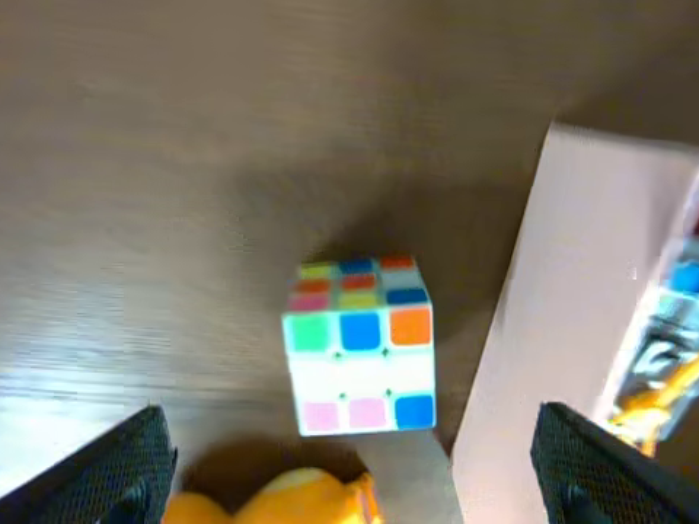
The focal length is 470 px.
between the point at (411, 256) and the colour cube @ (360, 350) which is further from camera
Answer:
the point at (411, 256)
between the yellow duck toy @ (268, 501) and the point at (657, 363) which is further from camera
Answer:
the yellow duck toy @ (268, 501)
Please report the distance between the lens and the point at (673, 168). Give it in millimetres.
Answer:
118 mm
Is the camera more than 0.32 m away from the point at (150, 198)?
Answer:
no
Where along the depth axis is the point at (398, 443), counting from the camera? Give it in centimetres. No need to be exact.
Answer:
26 cm
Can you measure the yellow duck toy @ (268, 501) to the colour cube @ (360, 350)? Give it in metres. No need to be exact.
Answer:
0.12 m
